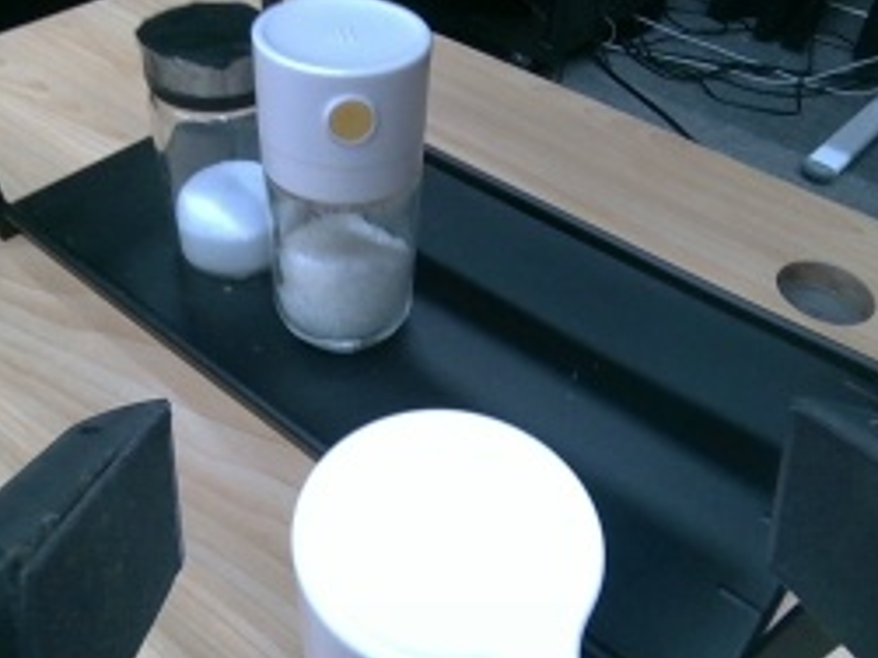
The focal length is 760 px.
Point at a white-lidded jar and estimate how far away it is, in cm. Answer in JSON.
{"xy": [344, 43], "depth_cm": 24.5}
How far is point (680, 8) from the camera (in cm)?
210.5
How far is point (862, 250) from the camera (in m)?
0.420
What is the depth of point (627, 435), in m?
0.308
